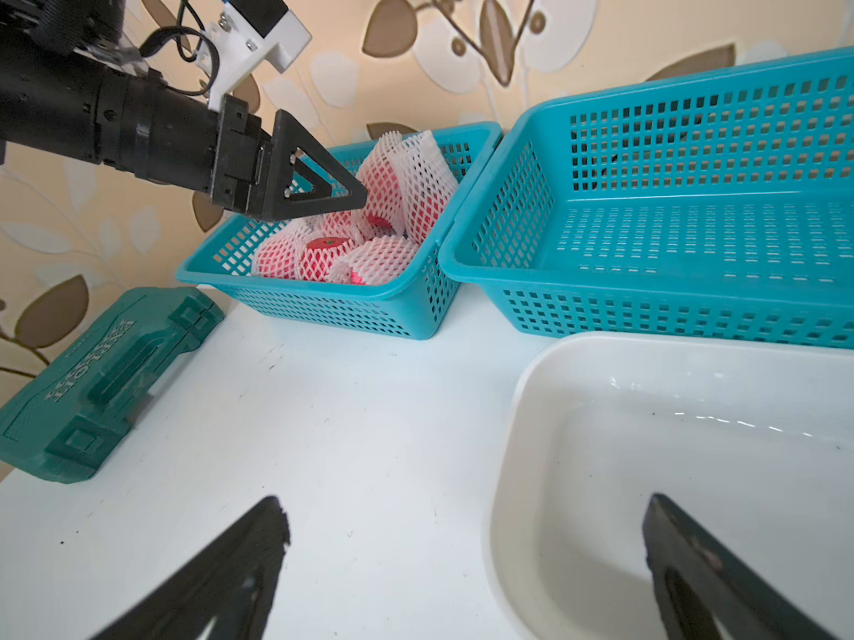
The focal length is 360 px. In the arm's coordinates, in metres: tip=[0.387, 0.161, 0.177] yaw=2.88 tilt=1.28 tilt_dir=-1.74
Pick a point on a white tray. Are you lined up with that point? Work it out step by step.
White tray: pixel (800, 445)
Spot straight below the gripper: (548, 620)
Offset right in the picture ≈ 0.162 m
Offset up in the picture ≈ 0.071 m
Picture right, in the arm's axes = (cos(yaw), sin(yaw)) = (cos(2.88), sin(2.88)) = (-0.966, 0.259)
Picture up, in the arm's axes = (-sin(yaw), cos(yaw)) = (-0.259, -0.966)
Move = offset right · picture right + offset up · picture up = 0.162 · (-0.966, 0.259) + 0.071 · (-0.259, -0.966) = (-0.175, -0.027) m
Goal = tip + move = (0.387, 0.161) + (-0.175, -0.027) = (0.212, 0.134) m
Length of the move = √((-0.175)² + (-0.027)²) = 0.177 m
Lined up (within 0.02 m)? 0.177 ≥ 0.02, so no
